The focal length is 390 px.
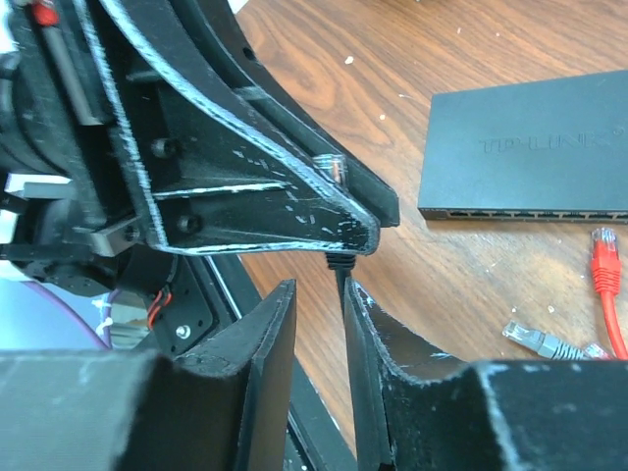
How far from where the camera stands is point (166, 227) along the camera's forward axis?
0.461 ft

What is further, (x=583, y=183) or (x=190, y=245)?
(x=583, y=183)

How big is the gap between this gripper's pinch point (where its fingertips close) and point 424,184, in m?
0.174

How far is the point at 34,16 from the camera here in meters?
0.112

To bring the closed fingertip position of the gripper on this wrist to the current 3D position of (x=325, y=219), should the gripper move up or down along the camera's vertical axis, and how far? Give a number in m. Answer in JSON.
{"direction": "up", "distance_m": 0.025}

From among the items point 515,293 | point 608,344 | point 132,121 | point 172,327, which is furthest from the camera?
point 172,327

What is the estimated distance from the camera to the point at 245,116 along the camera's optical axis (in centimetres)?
12.0

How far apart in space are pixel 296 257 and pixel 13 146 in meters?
0.229

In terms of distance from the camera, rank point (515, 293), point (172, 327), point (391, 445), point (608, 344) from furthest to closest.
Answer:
point (172, 327)
point (515, 293)
point (608, 344)
point (391, 445)

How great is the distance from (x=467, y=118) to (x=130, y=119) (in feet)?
0.811

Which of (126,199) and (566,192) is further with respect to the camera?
(566,192)

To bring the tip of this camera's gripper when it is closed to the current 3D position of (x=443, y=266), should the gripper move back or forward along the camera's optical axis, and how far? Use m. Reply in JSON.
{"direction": "forward", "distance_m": 0.142}

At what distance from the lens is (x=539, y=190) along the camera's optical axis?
252 mm

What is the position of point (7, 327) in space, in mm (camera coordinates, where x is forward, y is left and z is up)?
(555, 457, -125)

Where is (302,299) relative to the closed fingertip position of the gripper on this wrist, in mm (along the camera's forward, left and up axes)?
(190, 15, -33)

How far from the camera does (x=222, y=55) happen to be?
5.29 inches

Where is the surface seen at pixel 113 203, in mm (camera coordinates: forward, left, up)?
(140, 76, 14)

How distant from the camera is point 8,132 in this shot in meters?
0.156

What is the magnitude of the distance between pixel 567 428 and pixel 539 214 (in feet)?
0.865

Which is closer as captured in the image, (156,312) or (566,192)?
(566,192)

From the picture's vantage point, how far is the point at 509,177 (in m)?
0.264

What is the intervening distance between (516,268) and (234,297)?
250mm

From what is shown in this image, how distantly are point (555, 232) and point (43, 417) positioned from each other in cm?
29.6

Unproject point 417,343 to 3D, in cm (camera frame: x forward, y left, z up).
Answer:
(8.8, -2.2, -2.3)

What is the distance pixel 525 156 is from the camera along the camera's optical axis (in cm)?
26.3

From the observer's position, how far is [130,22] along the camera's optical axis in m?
0.106

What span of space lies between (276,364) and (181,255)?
342 millimetres
